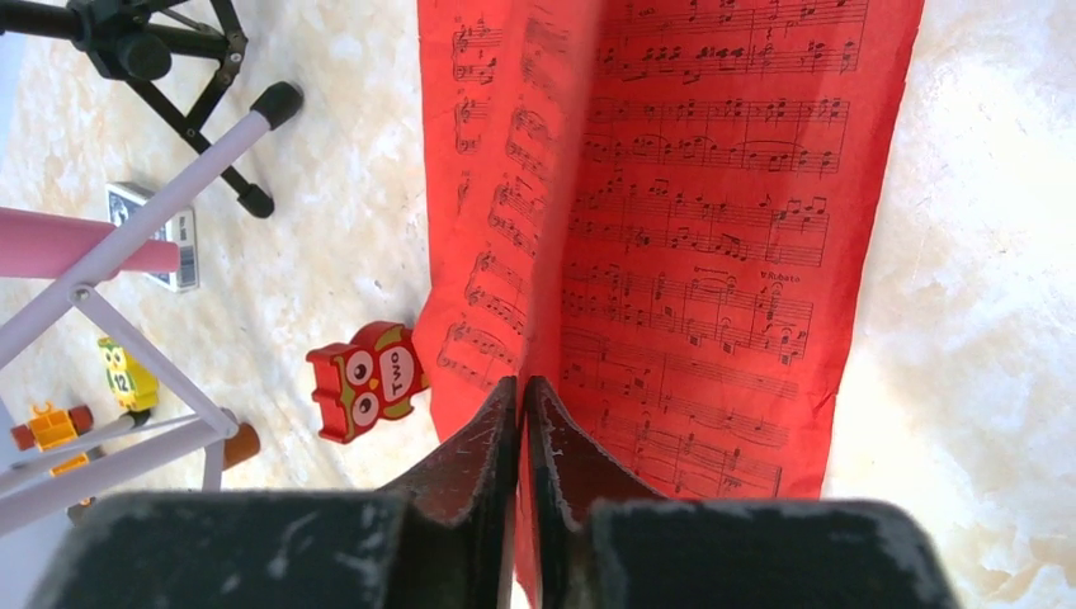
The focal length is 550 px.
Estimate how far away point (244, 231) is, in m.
0.388
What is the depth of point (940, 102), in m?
0.181
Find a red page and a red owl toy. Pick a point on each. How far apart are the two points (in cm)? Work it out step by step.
Red page: pixel (655, 202), depth ≈ 23.5 cm
Red owl toy: pixel (368, 371), depth ≈ 28.7 cm
Difference across the image ≈ 15.9 cm
Depth difference = 28.7 - 23.5 = 5.2 cm
Total distance = √(difference across the image² + depth difference²) = √(15.9² + 5.2²) = 16.7 cm
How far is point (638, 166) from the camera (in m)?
0.234
